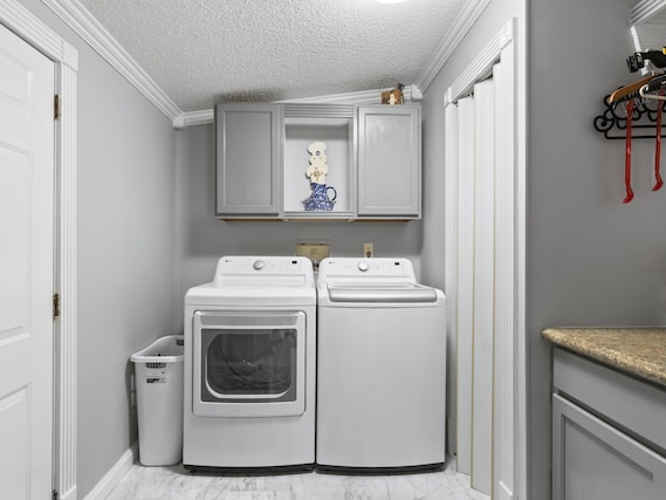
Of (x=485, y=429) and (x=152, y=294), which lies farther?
(x=152, y=294)

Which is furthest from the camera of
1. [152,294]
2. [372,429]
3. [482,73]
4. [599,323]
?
[152,294]

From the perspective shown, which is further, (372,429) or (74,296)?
(372,429)

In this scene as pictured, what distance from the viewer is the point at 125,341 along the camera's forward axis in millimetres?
2288

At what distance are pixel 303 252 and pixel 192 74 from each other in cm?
134

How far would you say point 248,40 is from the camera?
7.00 feet

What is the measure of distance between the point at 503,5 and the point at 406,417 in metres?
1.94

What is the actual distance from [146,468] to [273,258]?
4.47 ft

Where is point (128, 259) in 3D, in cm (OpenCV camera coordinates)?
(-110, 5, 232)

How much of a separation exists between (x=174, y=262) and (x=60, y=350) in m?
1.46

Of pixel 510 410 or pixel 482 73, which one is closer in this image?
pixel 510 410

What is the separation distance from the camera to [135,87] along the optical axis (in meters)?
2.39

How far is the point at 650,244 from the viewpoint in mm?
1520

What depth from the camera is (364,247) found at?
3.12 meters

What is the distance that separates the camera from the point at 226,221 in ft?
10.2

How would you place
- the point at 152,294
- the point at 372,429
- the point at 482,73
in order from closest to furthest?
the point at 482,73
the point at 372,429
the point at 152,294

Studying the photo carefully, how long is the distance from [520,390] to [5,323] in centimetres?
177

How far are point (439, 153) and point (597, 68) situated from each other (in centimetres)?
111

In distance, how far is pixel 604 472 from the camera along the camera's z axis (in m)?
1.21

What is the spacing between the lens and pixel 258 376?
2291 mm

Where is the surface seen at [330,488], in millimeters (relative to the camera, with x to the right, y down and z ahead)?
(-12, 1196, 2178)

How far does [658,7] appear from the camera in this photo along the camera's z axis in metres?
1.43

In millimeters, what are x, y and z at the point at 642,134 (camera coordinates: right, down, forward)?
(1064, -399, 1514)
